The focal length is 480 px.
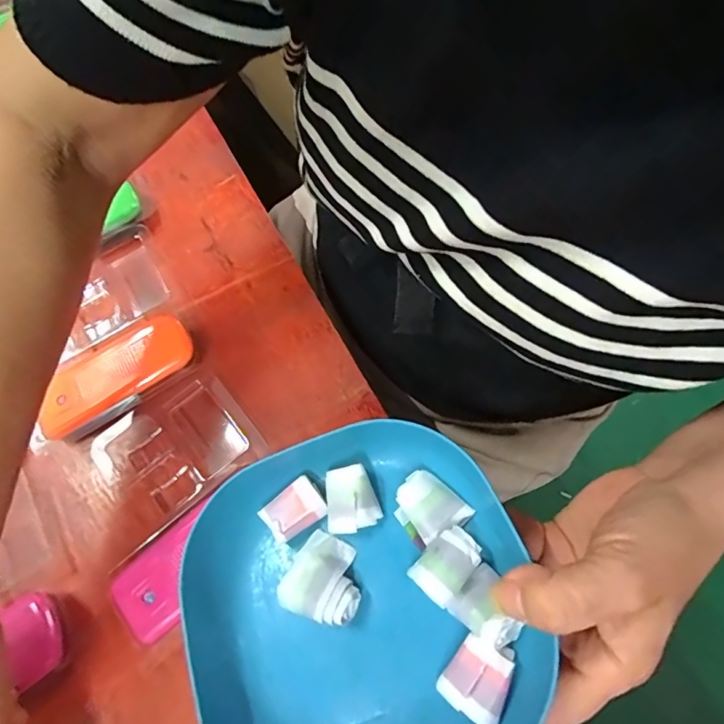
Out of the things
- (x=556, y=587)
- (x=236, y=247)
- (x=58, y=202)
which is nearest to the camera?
(x=556, y=587)

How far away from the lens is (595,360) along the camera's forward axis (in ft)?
0.772

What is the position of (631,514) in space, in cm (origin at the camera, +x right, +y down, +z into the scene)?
(11.1, 6.3, 19.8)

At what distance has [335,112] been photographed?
236 millimetres

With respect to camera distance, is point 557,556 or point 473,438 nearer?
point 557,556

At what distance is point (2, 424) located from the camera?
212mm

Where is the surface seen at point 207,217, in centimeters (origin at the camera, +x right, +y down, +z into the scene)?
(-12.2, -11.5, 38.3)

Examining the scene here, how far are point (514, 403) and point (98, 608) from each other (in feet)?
0.962

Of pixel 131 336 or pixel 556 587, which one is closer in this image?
pixel 556 587

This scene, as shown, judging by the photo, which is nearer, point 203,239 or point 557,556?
point 557,556

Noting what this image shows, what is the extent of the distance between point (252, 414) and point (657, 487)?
23.2cm

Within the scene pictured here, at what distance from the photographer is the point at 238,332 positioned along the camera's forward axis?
0.345 m

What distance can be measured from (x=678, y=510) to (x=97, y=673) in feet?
0.987

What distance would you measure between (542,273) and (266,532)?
181mm

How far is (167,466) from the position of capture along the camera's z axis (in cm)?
30.6

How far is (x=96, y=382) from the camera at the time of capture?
1.036 feet

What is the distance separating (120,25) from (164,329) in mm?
182

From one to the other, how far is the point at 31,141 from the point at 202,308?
0.152 m

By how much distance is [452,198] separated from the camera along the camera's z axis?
225 millimetres

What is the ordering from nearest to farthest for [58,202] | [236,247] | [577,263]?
[577,263]
[58,202]
[236,247]

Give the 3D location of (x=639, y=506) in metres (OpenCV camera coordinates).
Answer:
(0.115, 0.060, 0.200)

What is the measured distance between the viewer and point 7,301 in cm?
21.5

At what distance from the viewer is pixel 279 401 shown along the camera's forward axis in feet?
1.071
